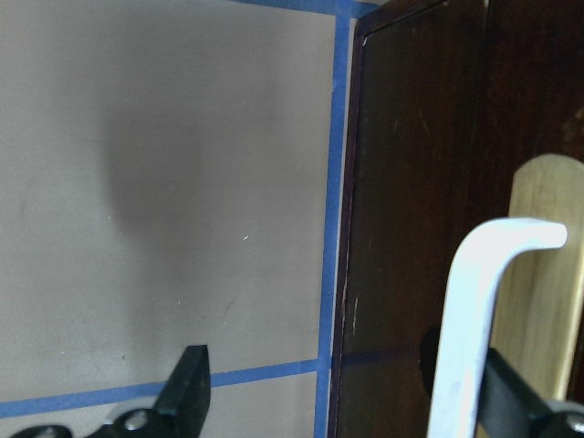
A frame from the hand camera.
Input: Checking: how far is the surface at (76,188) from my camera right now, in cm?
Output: 23.3 cm
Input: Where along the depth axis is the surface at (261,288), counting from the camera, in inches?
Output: 11.0 in
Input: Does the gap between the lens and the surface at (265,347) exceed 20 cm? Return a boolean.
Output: True
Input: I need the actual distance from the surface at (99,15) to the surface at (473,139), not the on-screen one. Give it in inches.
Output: 7.7 in
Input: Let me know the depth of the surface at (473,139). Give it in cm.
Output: 17.8 cm
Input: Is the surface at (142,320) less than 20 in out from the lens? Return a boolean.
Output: True
